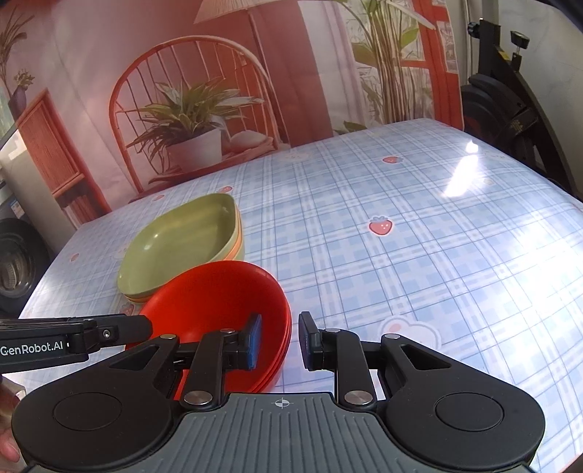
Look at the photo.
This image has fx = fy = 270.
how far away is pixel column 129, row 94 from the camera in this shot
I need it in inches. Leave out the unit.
19.7
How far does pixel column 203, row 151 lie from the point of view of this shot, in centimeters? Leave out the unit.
62.6
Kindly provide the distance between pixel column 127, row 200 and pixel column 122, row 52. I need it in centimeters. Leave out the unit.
42.5
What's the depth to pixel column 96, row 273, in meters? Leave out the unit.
0.380
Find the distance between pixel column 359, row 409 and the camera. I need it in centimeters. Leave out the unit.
5.3
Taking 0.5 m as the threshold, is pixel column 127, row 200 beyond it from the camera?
yes
